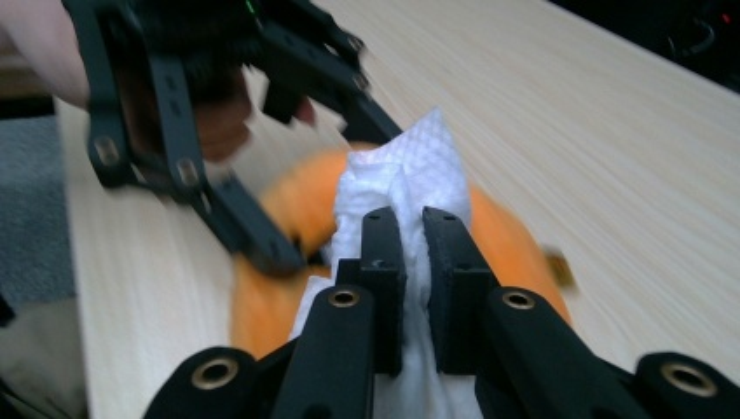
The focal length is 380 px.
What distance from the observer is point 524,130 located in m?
0.331

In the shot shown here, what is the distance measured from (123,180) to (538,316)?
12.4 cm

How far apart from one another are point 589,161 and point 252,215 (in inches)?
11.41

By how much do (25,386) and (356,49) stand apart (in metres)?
0.299

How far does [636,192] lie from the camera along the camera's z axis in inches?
11.35

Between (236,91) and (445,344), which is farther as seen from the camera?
(236,91)

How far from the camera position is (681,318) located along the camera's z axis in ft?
0.724

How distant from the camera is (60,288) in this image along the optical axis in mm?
914

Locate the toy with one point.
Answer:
(288, 229)

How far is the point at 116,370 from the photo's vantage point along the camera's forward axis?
0.183 m

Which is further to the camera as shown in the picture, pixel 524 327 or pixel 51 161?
pixel 51 161

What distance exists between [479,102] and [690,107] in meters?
0.217

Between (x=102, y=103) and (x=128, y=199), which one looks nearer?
(x=102, y=103)

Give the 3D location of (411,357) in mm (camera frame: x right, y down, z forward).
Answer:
(9, 31, 80)

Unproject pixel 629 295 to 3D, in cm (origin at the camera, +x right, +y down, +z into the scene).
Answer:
(15.7, 5.3, 22.8)

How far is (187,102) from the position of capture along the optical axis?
13.5cm

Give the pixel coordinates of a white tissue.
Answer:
(402, 184)

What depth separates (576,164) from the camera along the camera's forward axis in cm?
30.5

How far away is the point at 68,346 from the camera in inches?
10.30
